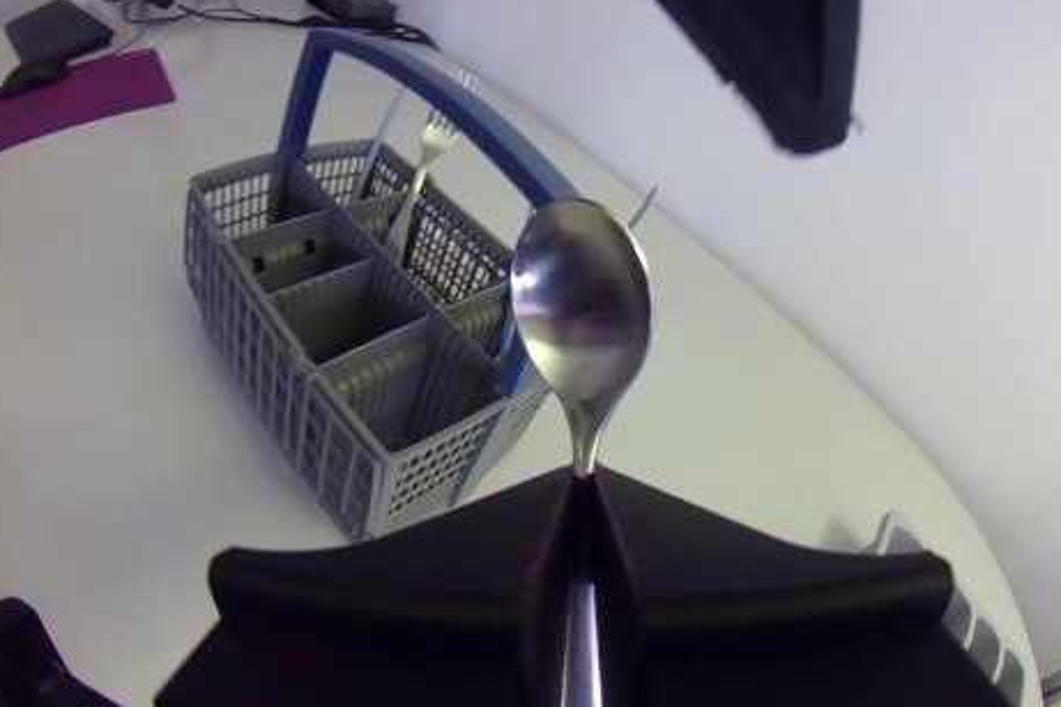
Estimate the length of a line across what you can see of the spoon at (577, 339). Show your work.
Physical size ≈ 2.3 cm
Endpoints: (523, 339), (650, 339)
Size in the image = 650 − 523 = 127 px
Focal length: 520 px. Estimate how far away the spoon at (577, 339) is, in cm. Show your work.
Distance = focal length × physical size / size in the image = 520 × 2.3 / 127 = 9.4 cm
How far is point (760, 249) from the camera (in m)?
0.706
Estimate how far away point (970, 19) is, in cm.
41.9
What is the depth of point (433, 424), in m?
0.273
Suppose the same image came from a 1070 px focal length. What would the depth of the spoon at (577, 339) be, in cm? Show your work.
Distance = focal length × physical size / size in the image = 1070 × 2.3 / 127 = 19.4 cm
